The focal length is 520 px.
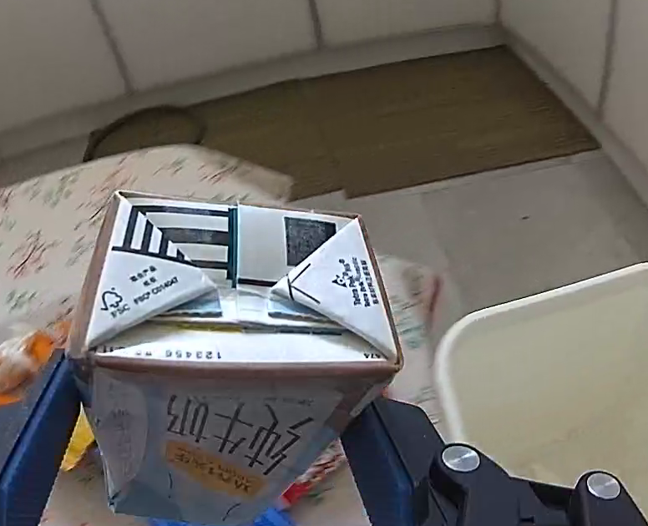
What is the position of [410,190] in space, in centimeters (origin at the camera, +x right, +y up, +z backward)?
(13.7, 11.0, -79.5)

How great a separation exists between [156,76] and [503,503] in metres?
1.033

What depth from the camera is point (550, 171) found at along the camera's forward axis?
787mm

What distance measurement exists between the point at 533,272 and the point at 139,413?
66.4cm

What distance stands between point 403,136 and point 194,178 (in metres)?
0.520

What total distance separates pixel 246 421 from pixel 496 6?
1097mm

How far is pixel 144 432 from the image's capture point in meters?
0.093

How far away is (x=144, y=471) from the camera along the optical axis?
10.6 cm

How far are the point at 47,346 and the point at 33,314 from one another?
0.045m

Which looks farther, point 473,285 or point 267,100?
point 267,100

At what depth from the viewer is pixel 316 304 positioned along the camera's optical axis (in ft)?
0.305

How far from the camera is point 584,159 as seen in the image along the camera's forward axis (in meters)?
0.795

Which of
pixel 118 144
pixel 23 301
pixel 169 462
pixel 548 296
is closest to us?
pixel 169 462

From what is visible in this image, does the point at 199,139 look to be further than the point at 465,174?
Yes

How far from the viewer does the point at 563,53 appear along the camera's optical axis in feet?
2.564

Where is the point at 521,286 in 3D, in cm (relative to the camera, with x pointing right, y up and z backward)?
(26.8, -3.4, -65.7)

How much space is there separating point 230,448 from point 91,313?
0.136ft

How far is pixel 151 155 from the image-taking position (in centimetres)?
49.2

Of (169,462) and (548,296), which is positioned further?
(548,296)

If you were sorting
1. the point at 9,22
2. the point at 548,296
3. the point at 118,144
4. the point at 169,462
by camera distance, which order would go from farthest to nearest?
the point at 118,144
the point at 9,22
the point at 548,296
the point at 169,462

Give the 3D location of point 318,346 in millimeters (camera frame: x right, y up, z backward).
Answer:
(-1, -14, -87)

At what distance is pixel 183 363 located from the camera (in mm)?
78

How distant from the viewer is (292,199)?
81.7 cm
